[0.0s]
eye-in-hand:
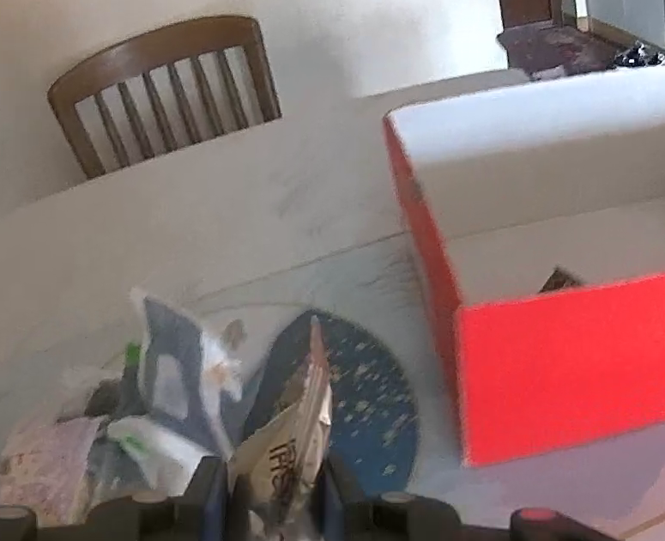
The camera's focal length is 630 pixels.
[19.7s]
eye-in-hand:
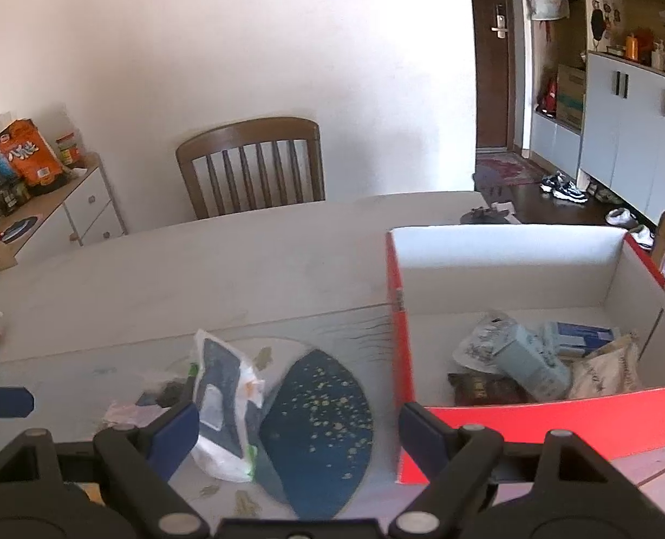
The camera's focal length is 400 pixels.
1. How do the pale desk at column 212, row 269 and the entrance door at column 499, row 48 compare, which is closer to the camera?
the pale desk
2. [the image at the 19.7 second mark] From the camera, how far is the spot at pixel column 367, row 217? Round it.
64 centimetres
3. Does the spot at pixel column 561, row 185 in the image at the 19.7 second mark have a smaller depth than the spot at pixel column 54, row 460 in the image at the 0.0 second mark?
no
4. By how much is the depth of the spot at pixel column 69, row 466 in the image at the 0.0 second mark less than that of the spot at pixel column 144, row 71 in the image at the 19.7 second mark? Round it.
74 centimetres
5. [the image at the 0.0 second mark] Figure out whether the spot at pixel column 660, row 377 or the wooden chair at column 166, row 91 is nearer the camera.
the spot at pixel column 660, row 377
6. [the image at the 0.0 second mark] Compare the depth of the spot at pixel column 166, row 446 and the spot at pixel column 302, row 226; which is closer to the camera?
the spot at pixel column 166, row 446
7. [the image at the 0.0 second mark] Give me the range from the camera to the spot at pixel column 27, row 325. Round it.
51 centimetres
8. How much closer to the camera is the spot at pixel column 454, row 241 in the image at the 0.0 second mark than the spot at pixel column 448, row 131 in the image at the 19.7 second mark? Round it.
83 centimetres
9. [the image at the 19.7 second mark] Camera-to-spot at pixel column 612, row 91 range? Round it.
173 centimetres
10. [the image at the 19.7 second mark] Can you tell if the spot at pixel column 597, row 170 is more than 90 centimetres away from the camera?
yes
